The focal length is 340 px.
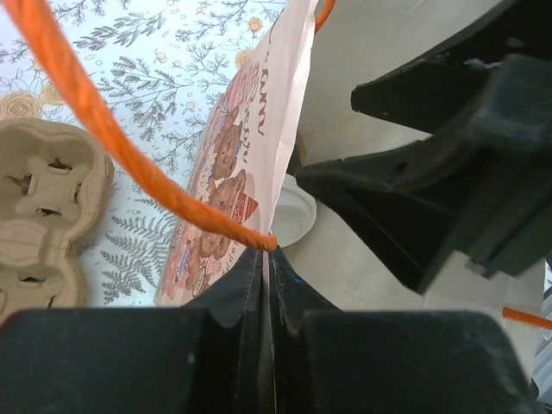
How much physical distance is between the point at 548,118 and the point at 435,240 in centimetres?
6.9

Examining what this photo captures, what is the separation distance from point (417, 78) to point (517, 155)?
0.352 feet

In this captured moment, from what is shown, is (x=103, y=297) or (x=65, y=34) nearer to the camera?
(x=103, y=297)

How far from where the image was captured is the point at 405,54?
8.88 inches

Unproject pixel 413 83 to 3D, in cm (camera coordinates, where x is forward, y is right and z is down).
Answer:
(15.9, 6.8, -6.0)

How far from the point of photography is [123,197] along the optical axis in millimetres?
363

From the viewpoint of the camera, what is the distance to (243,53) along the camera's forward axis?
1.390 feet

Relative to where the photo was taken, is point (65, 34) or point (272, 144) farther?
point (65, 34)

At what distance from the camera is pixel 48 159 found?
321mm

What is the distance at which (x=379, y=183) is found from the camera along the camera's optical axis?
111 mm

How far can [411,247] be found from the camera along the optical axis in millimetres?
131

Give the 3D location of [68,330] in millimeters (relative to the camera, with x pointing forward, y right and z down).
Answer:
(32, -19, 12)

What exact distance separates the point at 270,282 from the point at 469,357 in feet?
0.23

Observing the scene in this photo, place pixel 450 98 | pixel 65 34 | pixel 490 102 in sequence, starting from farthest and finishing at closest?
1. pixel 65 34
2. pixel 450 98
3. pixel 490 102

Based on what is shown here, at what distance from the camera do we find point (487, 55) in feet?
0.43

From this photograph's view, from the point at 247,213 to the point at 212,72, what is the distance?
327 millimetres

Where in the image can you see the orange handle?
(112,147)

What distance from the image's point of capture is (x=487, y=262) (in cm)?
12.3
